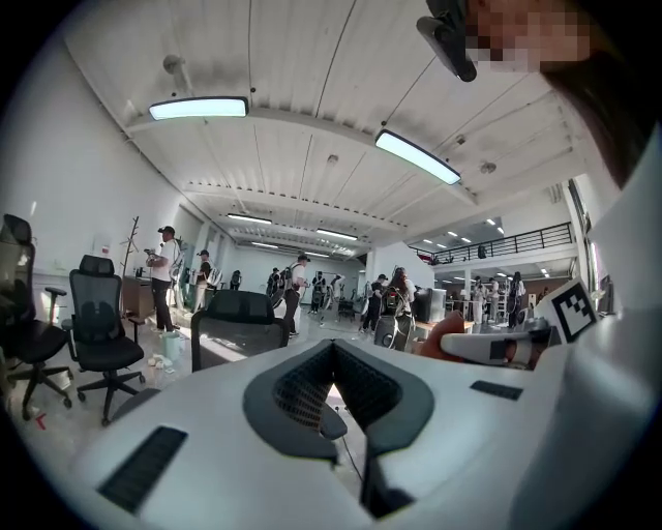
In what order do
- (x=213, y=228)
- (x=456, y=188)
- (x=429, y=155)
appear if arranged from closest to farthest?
(x=429, y=155) → (x=456, y=188) → (x=213, y=228)

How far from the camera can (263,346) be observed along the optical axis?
0.736 metres

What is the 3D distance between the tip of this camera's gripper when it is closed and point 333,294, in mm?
4871

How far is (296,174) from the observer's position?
2.475 m

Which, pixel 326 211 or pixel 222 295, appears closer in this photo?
pixel 222 295

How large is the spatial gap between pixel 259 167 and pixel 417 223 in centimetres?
373.0

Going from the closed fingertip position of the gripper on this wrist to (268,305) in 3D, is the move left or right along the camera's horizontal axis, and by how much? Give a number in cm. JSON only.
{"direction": "left", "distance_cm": 35.8}

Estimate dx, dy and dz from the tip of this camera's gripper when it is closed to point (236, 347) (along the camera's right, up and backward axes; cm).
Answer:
(-49.4, -37.3, -56.5)

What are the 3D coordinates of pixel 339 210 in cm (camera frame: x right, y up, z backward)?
(20.0, 126.0, -355.9)

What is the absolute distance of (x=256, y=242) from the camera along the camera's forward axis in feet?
16.840

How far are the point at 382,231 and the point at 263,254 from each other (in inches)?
158.17

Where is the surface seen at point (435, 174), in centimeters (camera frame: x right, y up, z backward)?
(130.6, 112.2, -158.0)

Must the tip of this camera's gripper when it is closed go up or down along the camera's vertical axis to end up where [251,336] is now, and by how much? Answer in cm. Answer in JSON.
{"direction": "down", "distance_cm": 33.4}

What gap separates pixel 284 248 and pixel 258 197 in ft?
8.106

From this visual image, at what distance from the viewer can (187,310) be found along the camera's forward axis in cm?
305.2

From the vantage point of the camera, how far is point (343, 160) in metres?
2.072

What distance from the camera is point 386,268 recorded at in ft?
16.440

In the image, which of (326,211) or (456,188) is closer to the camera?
(456,188)

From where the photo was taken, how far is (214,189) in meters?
2.820

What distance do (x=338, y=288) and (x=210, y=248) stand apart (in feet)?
14.966

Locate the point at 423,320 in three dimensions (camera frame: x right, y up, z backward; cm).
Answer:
(134.9, -82.3, -202.3)

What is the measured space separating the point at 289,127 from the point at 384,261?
4518mm

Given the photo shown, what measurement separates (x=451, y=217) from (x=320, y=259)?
13.017 feet

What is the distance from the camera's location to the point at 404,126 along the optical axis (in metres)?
1.342

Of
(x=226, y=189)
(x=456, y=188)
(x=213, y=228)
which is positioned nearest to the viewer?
(x=456, y=188)

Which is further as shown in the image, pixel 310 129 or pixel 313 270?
pixel 313 270

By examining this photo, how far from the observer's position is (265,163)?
219.4 cm
